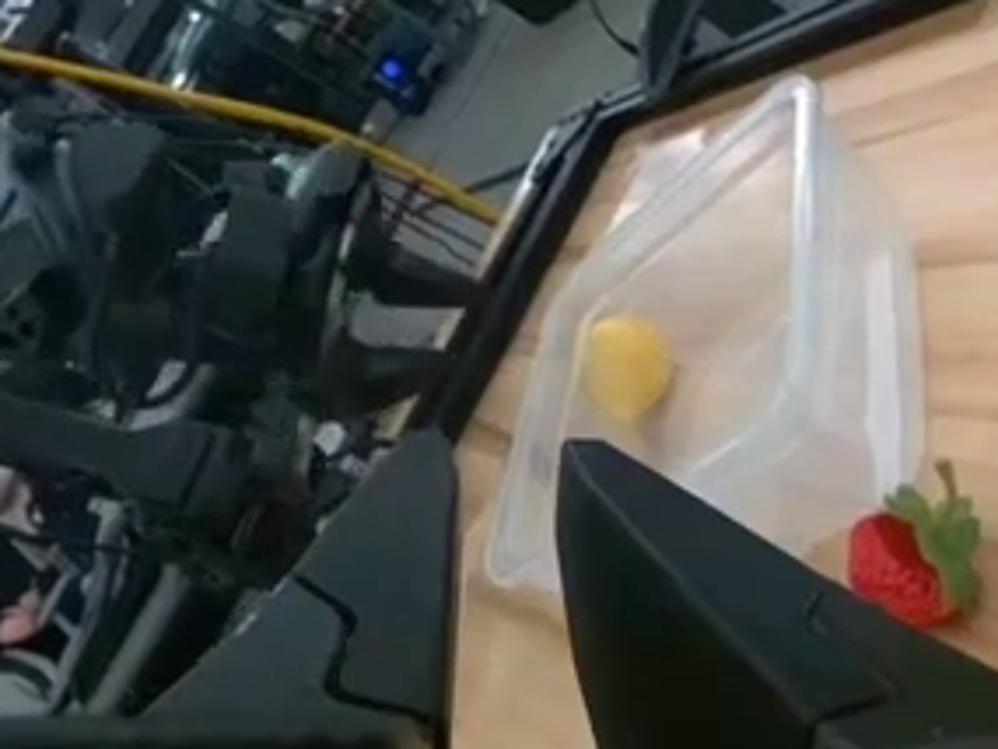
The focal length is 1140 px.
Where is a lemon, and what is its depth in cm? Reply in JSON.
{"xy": [628, 348], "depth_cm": 52.1}
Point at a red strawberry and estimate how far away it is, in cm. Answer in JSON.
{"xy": [915, 544], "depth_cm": 30.8}
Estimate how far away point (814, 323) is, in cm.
32.7
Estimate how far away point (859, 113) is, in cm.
50.6
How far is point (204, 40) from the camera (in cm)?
452.6
